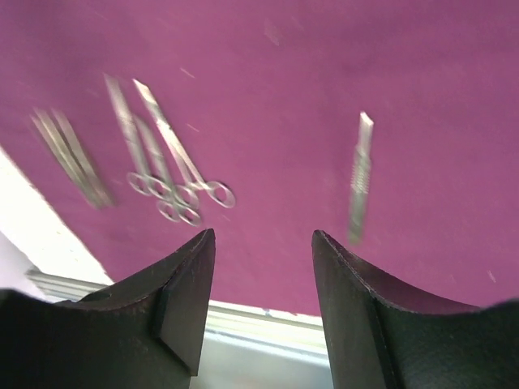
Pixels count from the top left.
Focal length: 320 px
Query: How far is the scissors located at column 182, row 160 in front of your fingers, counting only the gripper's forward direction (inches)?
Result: 6
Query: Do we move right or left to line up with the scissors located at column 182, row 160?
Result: left
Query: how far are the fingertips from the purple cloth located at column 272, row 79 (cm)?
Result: 14
